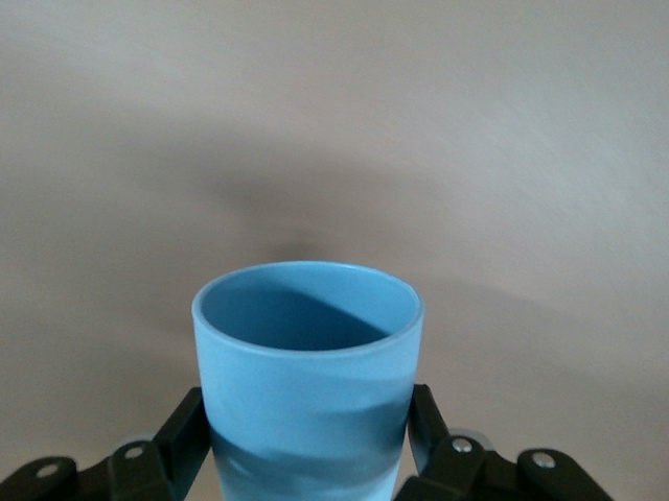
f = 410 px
Query: Quick one: depth of the spot at x=362, y=176?
Result: approx. 0.25 meters
Query: What distance is the cup located at x=309, y=387 from the camera at?
Result: approx. 0.11 meters
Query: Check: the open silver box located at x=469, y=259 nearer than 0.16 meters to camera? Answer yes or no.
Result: No open silver box in view, so I can't say.
